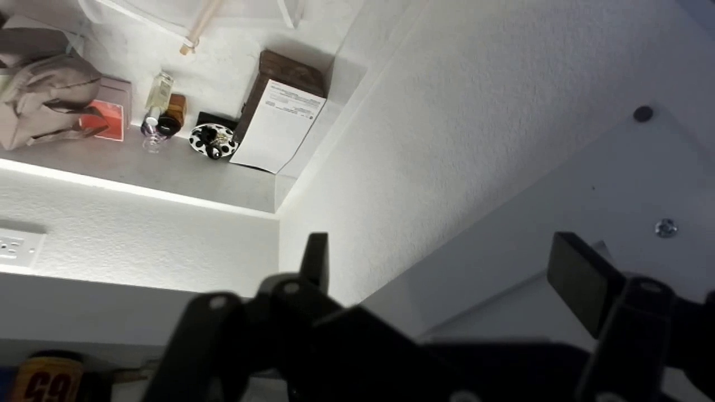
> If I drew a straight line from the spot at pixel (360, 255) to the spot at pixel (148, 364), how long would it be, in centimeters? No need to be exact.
28
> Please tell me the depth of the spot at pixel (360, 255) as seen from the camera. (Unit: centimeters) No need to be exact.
56
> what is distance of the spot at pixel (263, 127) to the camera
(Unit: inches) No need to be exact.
32
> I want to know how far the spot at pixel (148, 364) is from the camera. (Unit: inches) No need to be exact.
16
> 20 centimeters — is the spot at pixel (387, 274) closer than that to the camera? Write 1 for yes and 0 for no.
0
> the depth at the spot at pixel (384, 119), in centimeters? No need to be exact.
59
